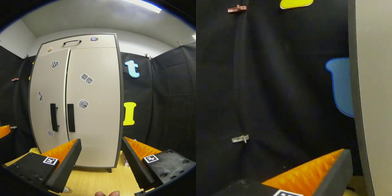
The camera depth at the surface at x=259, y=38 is 0.980 m.
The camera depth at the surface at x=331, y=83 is 0.913 m.
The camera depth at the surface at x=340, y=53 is 0.870 m.
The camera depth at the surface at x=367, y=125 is 0.398 m.
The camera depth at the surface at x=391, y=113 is 0.362 m.
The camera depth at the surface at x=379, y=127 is 0.384 m.
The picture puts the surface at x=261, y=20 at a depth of 0.967 m.
